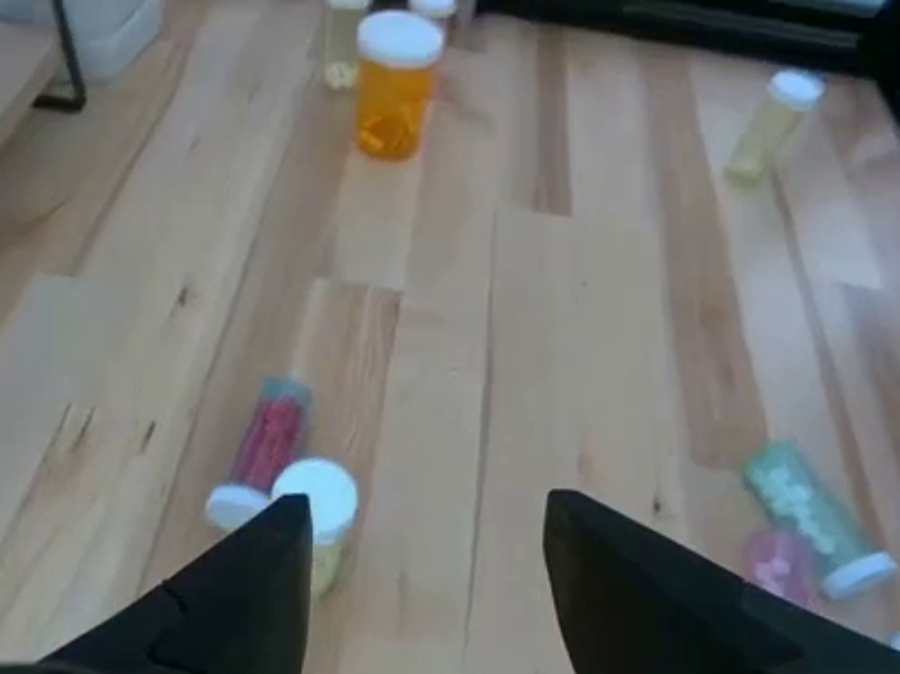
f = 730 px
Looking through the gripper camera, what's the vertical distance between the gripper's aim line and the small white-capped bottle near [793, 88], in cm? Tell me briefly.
Just 8.2 centimetres up.
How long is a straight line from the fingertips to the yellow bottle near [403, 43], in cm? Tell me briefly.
33.3 centimetres from the fingertips.
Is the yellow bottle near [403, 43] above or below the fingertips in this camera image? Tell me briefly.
In the camera image, the yellow bottle near [403, 43] is above the fingertips.
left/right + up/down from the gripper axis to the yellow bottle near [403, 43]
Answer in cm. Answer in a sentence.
Go 1.0 centimetres to the right and 10.2 centimetres up.
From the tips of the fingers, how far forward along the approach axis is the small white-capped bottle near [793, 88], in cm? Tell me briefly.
33.2 centimetres in the pointing direction.
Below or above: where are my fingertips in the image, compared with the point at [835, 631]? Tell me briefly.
The fingertips appear above the point at [835, 631] in the image.
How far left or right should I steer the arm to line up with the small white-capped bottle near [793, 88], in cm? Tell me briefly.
22.5 centimetres to the right, approximately.
